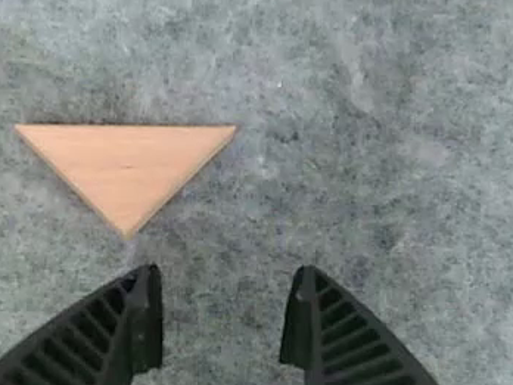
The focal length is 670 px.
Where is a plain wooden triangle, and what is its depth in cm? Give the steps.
Position in the image: (124, 165)
Endpoints: (125, 124), (125, 235)
Size in the image = 235 - 124 = 111 px
Physical size ≈ 2.4 cm
Depth = focal length · physical size / size in the image = 670 · 2.4 / 111 = 14.5 cm
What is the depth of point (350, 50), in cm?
16.6
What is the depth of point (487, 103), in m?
0.170
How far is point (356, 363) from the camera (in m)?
0.107
